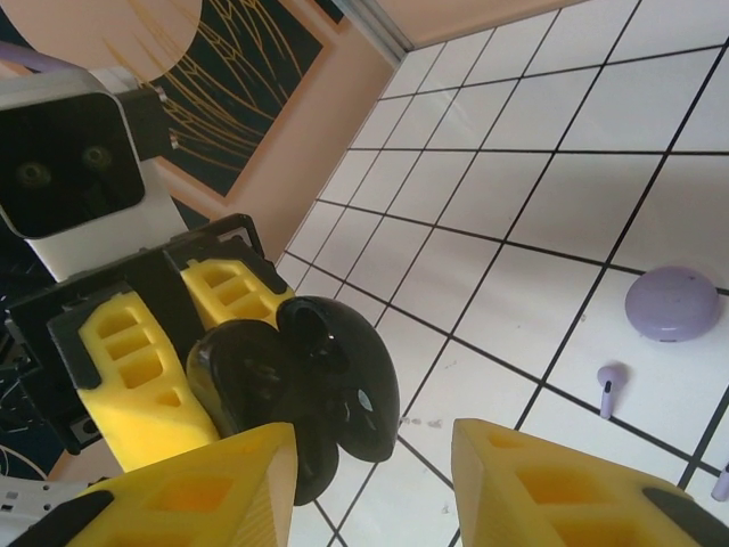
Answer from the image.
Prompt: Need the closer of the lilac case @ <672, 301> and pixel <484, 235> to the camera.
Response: lilac case @ <672, 301>

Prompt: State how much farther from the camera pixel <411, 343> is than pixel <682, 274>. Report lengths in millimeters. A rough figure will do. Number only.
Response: 163

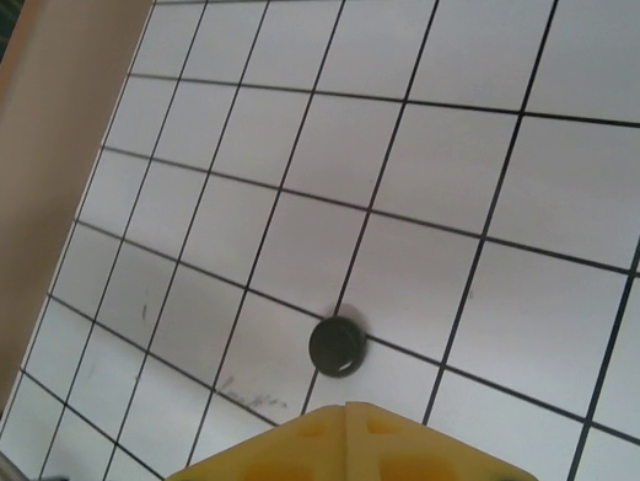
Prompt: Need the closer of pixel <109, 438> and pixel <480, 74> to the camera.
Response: pixel <480, 74>

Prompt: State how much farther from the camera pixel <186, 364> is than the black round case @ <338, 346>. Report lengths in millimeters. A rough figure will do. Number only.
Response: 98

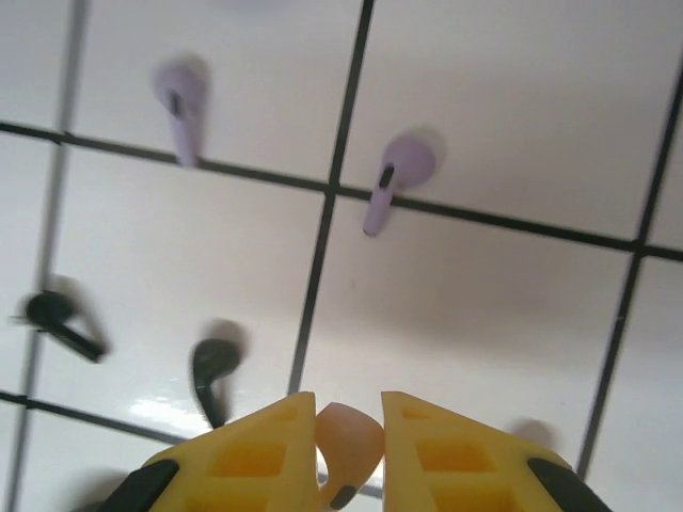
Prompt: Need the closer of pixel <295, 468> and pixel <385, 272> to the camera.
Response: pixel <295, 468>

